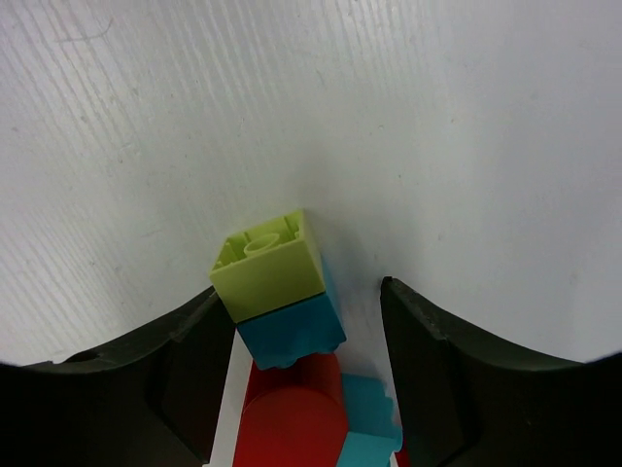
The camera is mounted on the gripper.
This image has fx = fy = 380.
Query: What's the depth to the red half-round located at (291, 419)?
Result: Approximately 0.138 m
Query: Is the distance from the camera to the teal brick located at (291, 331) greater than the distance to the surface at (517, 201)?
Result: No
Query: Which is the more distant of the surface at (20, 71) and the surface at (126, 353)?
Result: The surface at (20, 71)
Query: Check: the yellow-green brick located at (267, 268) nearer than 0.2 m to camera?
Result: Yes
